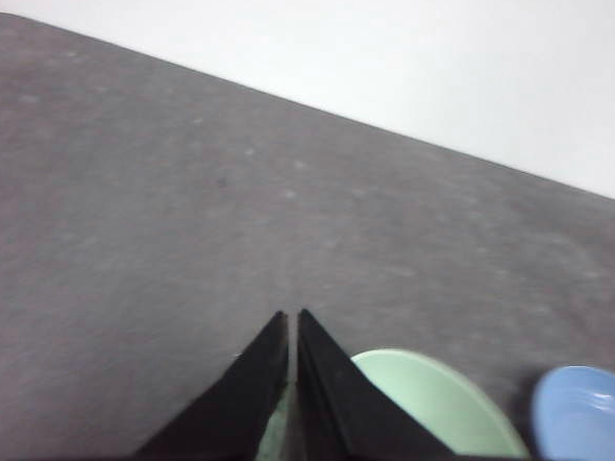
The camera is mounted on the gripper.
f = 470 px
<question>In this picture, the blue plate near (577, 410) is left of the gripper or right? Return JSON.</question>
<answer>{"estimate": "right"}</answer>
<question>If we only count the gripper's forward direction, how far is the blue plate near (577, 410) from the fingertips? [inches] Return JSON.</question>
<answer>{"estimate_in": 8.5}</answer>
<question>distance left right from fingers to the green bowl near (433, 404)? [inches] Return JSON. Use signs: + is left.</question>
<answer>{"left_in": -3.7}</answer>
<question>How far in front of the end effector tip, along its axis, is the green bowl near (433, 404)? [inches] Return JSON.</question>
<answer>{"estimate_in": 5.9}</answer>
